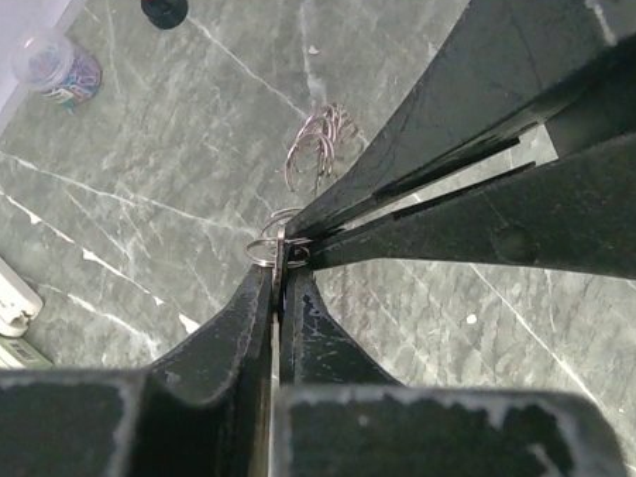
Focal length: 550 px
* **point <241, 260> compared to point <471, 218>, nearer:** point <471, 218>
* **camera-nearest of point <37, 266> and point <316, 332>:** point <316, 332>
* **nearer to lens (point <7, 182> / point <607, 242>):** point <607, 242>
